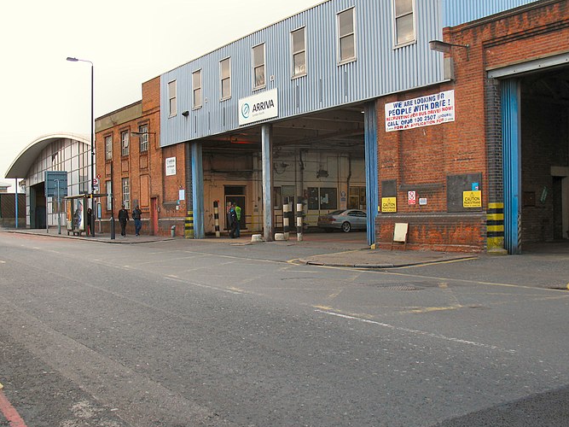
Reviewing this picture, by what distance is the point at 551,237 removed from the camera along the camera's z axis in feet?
72.4

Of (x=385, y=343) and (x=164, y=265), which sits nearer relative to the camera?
(x=385, y=343)

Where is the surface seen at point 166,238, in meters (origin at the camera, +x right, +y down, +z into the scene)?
(-6.44, 1.38, 31.82)

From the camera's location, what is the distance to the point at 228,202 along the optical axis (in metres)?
36.5

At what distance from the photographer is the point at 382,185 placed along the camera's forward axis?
792 inches

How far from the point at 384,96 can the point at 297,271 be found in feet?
26.3

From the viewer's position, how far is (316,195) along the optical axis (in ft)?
131

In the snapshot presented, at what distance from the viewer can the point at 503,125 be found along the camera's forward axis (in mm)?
17226

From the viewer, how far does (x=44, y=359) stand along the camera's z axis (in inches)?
240

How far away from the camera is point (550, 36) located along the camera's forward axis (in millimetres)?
15597

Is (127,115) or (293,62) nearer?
(293,62)

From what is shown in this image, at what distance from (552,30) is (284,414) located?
14.6 metres

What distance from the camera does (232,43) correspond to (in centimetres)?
2770

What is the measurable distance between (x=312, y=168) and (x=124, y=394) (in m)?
34.9

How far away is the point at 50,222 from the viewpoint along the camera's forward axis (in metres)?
59.2

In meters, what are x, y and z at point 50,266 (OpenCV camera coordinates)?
(-6.59, 1.48, 16.33)

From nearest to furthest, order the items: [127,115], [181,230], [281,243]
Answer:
[281,243] < [181,230] < [127,115]

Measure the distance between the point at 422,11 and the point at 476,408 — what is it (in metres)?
16.3

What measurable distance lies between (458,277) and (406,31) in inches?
382

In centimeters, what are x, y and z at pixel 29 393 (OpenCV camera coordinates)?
(-221, 156, 500)

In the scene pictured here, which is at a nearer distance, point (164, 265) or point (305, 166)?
point (164, 265)

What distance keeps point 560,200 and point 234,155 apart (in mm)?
19593

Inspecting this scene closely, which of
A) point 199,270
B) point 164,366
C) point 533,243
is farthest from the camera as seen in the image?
point 533,243
